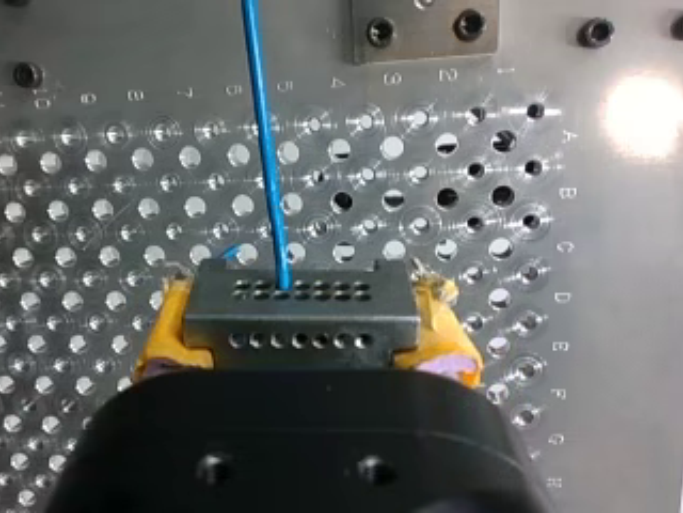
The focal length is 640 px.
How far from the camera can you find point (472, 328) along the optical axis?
264mm

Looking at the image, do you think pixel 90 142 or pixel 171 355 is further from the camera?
pixel 90 142

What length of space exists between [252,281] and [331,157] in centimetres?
13.2

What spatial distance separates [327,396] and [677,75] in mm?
209

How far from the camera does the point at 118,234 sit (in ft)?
0.881

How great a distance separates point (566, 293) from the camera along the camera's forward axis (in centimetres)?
25.7

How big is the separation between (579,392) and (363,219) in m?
0.112

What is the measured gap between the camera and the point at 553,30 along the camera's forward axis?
23.4 centimetres

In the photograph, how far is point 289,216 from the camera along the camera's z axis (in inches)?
10.24

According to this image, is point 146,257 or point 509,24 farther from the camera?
point 146,257

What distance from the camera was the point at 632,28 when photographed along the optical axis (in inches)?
9.13

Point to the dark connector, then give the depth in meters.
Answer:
(297, 311), 0.119 meters

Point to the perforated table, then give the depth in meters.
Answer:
[9, 266], 0.277 meters

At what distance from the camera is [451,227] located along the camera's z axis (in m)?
0.254

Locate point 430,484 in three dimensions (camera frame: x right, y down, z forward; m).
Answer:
(0.010, 0.025, 0.071)

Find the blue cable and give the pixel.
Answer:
(269, 161)

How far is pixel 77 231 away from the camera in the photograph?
270 millimetres

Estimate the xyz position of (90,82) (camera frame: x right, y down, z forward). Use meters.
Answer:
(-0.101, -0.070, 0.253)

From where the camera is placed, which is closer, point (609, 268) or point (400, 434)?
point (400, 434)

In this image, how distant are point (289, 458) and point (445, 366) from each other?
0.050 m
